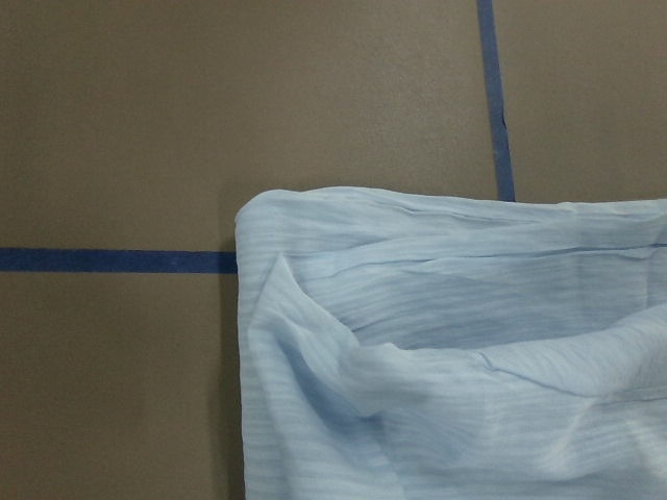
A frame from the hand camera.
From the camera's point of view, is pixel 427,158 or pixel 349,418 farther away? It's pixel 427,158.
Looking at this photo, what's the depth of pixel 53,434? The depth is 190 mm.
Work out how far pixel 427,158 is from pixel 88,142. Somewhere around 162 mm.
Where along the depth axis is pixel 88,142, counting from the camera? Somewhere near 217 mm.
